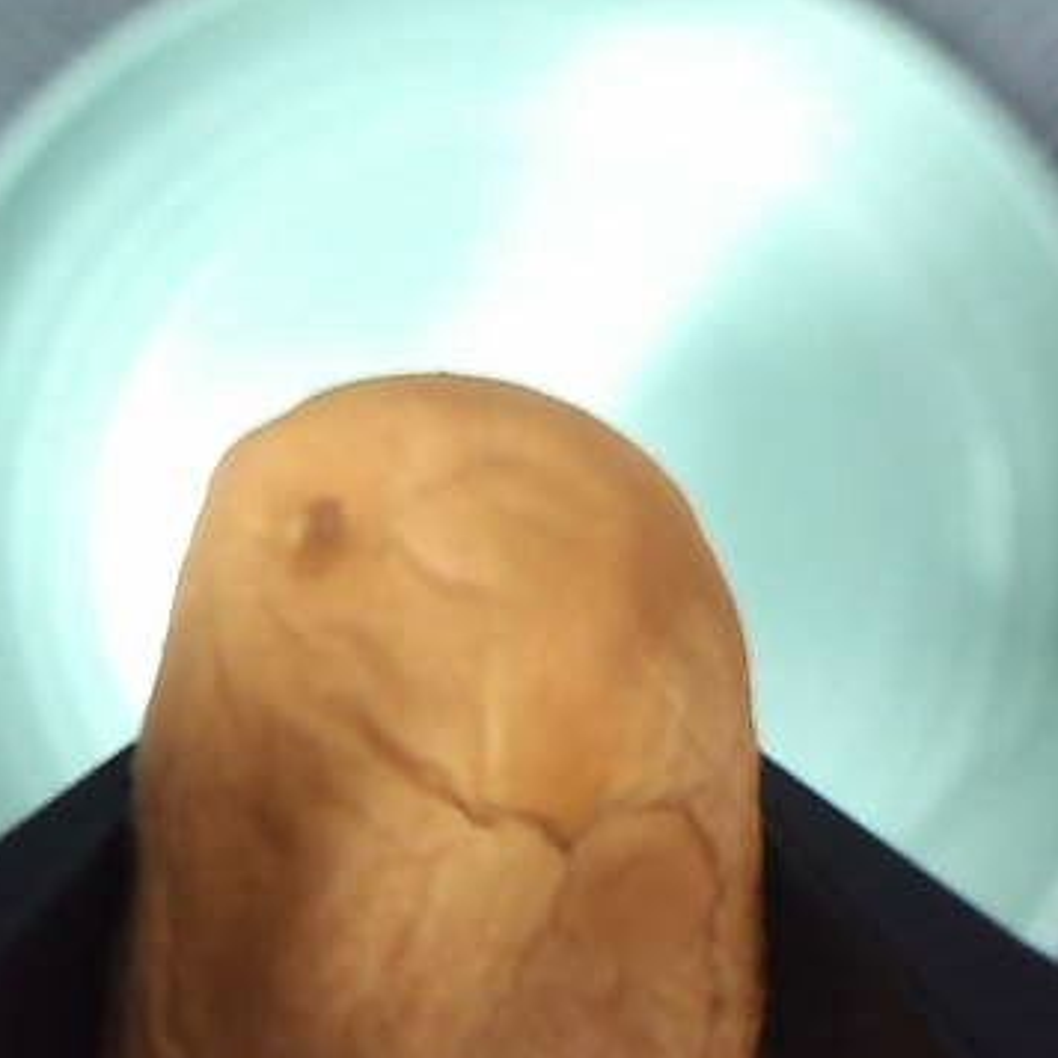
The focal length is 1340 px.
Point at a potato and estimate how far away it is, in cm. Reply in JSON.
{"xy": [447, 925], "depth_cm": 8.2}
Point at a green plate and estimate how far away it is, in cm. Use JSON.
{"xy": [604, 156], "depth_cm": 22.2}
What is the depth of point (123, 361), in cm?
22.6
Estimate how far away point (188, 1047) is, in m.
0.086
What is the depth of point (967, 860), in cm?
21.3
